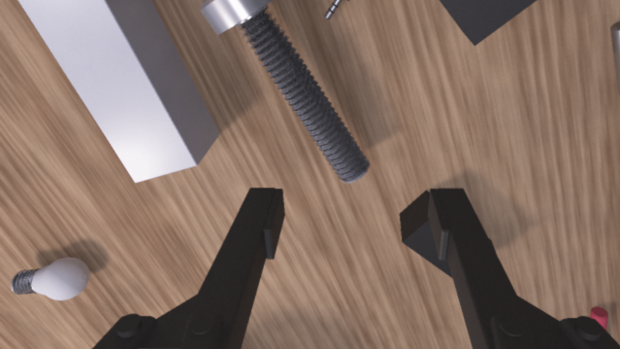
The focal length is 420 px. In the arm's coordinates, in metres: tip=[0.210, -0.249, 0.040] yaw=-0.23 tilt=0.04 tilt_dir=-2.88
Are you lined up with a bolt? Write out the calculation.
Bolt: at (285, 67)
Going straight down, the gripper lands at: (362, 83)
Error right in the picture ≈ -0.038 m
Error up in the picture ≈ 0.018 m
Picture right, in the arm's axes = (cos(yaw), sin(yaw)) = (cos(-0.23), sin(-0.23)) = (0.974, -0.228)
Picture up, in the arm's axes = (-sin(yaw), cos(yaw)) = (0.228, 0.974)
Move = error right · picture right + error up · picture up = -0.038 · (0.974, -0.228) + 0.018 · (0.228, 0.974) = (-0.033, 0.026) m
Target = tip + move = (0.210, -0.249) + (-0.033, 0.026) = (0.177, -0.223) m
Length of the move = √((-0.033)² + 0.026²) = 0.042 m
Lined up (within 0.02 m)? 0.042 ≥ 0.02, so no
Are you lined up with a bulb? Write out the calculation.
Bulb: at (53, 279)
Going straight down, the gripper lands at: (362, 83)
Error right in the picture ≈ -0.208 m
Error up in the picture ≈ -0.133 m
Picture right, in the arm's axes = (cos(yaw), sin(yaw)) = (cos(-0.23), sin(-0.23)) = (0.974, -0.228)
Picture up, in the arm's axes = (-sin(yaw), cos(yaw)) = (0.228, 0.974)
Move = error right · picture right + error up · picture up = -0.208 · (0.974, -0.228) + (-0.133) · (0.228, 0.974) = (-0.233, -0.082) m
Target = tip + move = (0.210, -0.249) + (-0.233, -0.082) = (-0.023, -0.331) m
Length of the move = √((-0.233)² + (-0.082)²) = 0.247 m
Lined up (within 0.02 m)? 0.247 ≥ 0.02, so no
